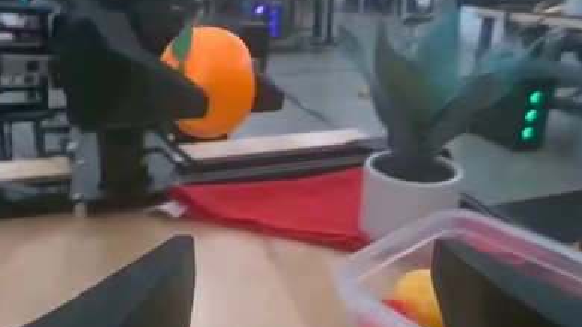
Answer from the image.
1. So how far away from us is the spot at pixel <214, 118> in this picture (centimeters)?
24.1
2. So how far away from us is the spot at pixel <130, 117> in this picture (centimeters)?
24.7
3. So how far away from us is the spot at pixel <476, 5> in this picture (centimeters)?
371.2
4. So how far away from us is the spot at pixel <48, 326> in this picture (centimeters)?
6.4
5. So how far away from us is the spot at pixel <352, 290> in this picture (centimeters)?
31.7
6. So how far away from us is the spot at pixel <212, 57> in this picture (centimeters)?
23.5
